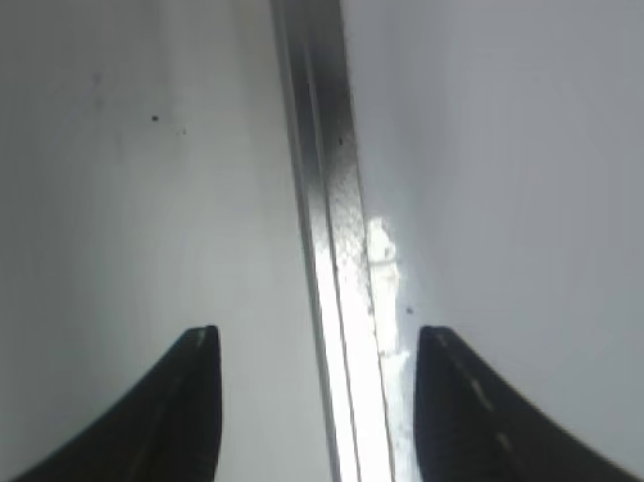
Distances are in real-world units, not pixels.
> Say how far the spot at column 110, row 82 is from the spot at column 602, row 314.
15.7 cm.
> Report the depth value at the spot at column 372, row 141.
17.5 cm.
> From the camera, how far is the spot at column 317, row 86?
17.0 cm.
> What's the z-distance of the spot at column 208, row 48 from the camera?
16.7 cm.
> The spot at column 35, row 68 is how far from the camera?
16.3 cm.
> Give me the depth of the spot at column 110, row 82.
16.6 cm.
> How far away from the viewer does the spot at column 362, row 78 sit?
17.1 cm.
